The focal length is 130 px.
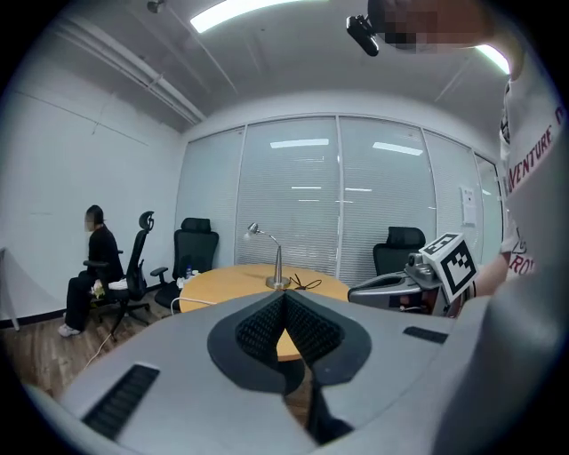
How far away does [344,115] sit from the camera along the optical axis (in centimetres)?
118.3

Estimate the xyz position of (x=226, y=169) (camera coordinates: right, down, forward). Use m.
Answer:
(-0.698, -0.683, 1.500)

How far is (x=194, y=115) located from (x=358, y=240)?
283.2cm

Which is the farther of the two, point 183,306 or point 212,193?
point 212,193

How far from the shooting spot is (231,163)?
1486 millimetres

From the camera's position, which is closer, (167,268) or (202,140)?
(167,268)

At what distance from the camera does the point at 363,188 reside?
3.759ft

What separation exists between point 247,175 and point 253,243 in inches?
29.93

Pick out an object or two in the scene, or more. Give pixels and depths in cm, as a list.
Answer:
- lamp [276, 265]: 80.0 cm

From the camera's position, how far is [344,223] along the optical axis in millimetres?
1178

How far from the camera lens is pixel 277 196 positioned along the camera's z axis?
1.33 m

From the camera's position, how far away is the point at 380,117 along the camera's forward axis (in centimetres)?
108.3

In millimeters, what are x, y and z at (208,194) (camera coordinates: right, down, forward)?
(-949, -392, 1552)

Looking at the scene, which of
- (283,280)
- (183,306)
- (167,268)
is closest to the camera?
(183,306)

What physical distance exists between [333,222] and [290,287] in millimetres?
730

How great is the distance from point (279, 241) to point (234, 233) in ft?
1.71

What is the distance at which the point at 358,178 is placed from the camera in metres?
1.16

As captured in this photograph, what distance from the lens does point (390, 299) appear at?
134 millimetres
